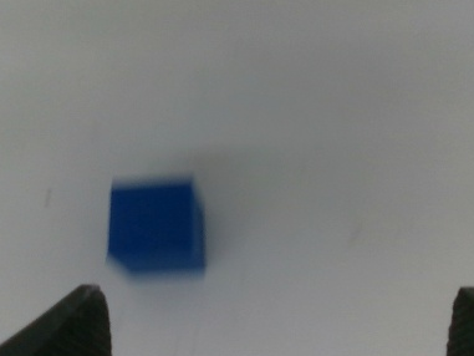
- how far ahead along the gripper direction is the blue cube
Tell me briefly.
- 19.0 cm from the fingertips.
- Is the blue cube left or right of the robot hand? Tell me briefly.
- The blue cube? left.
